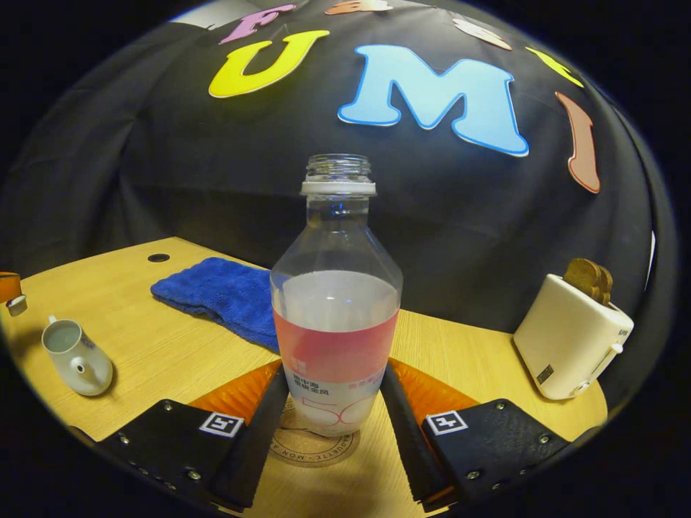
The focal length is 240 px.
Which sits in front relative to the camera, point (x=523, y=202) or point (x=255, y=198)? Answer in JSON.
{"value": "point (x=523, y=202)"}
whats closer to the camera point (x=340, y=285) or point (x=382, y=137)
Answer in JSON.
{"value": "point (x=340, y=285)"}
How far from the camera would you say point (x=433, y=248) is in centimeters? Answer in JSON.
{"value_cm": 36.9}
